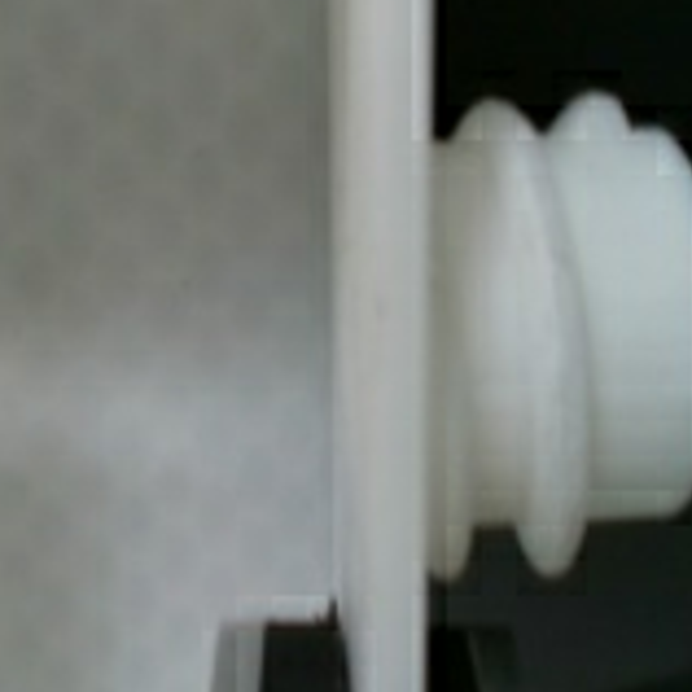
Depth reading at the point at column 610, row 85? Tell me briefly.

3.7 inches.

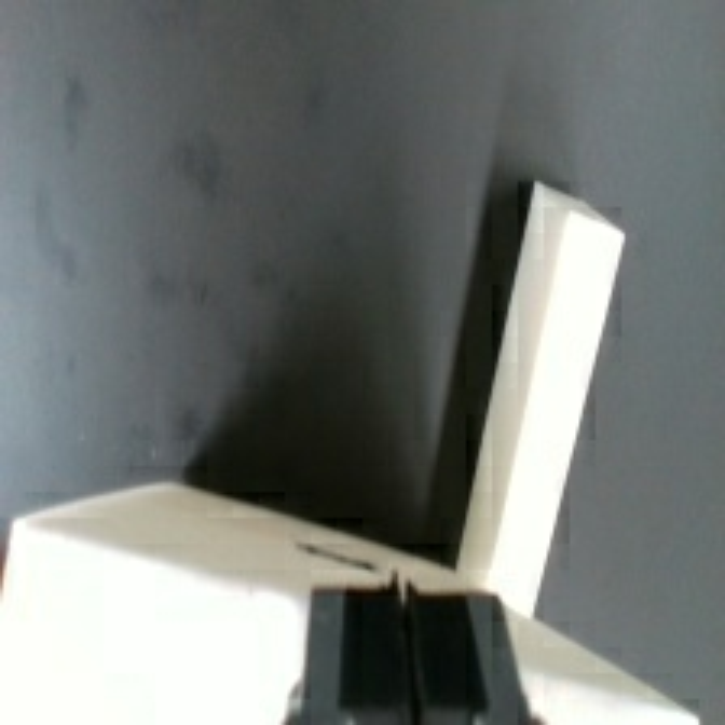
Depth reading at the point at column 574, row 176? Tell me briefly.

7.7 inches.

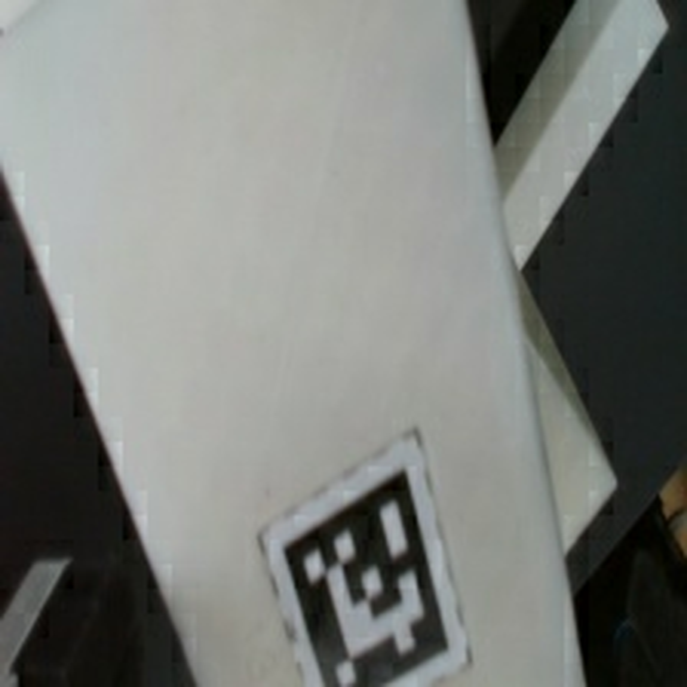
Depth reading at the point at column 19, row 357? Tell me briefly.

9.8 inches.

